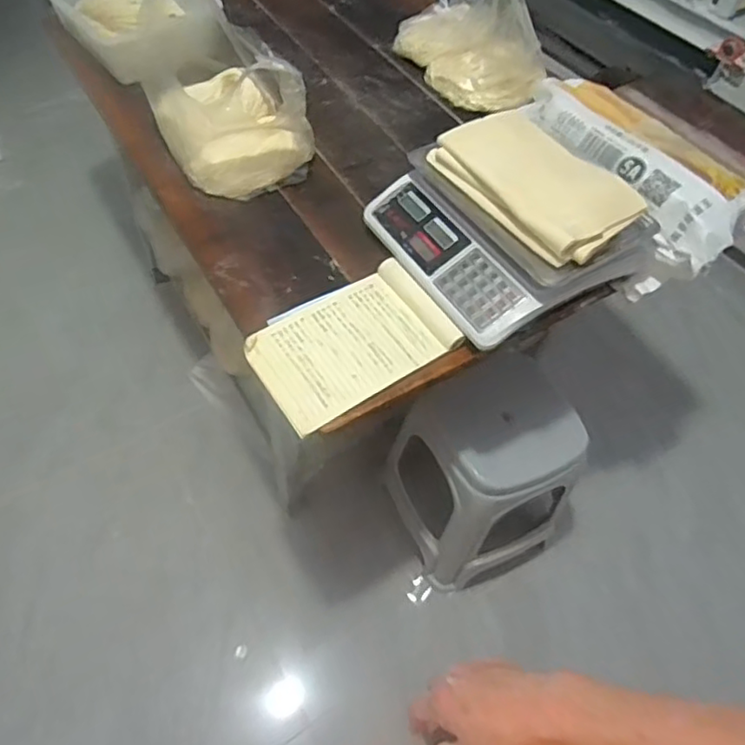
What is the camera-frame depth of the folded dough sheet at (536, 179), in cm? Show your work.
Edges: (455, 127), (605, 245)
Actual size parallel to the image plane ≈ 28.8 cm
Size in pixels = √((605 - 455)² + (245 - 127)²) = 191 px
Focal length ≈ 630 px
Distance from the camera = focal length · actual size / size in pixels = 630 · 28.8 / 191 = 95.0 cm
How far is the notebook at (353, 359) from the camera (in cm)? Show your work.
Edges: (267, 391), (428, 294)
Actual size parallel to the image plane ≈ 27.4 cm
Size in pixels = √((428 - 267)² + (391 - 294)²) = 188 px
Distance from the camera = focal length · actual size / size in pixels = 630 · 27.4 / 188 = 91.8 cm
